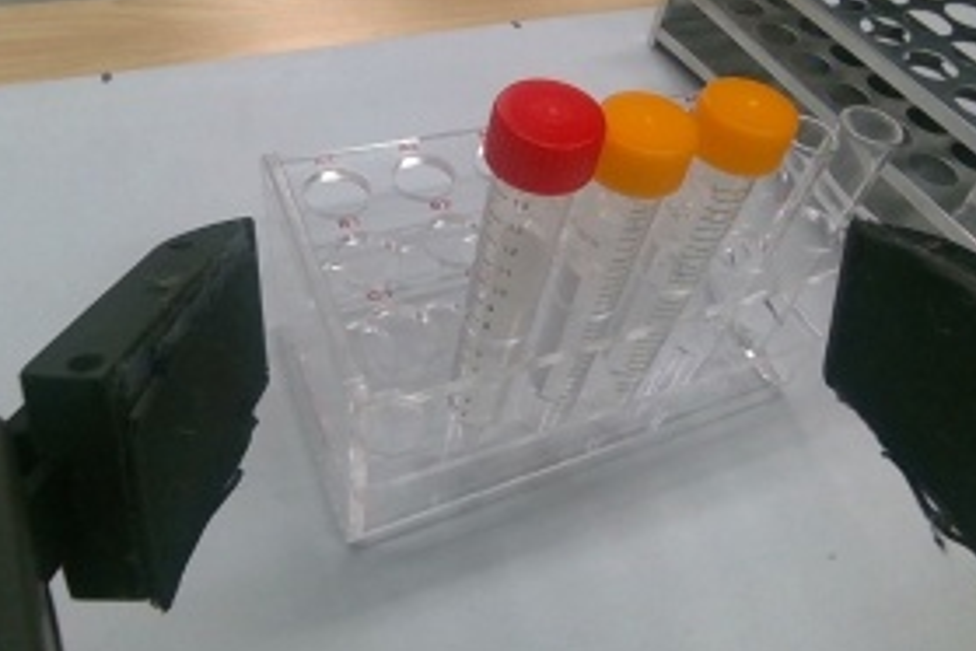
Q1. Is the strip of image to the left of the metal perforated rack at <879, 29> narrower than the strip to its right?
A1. no

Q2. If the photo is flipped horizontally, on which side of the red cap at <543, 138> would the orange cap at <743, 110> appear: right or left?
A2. left

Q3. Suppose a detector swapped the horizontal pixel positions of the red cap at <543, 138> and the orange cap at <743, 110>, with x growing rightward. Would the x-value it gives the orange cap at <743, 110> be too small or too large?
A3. too small

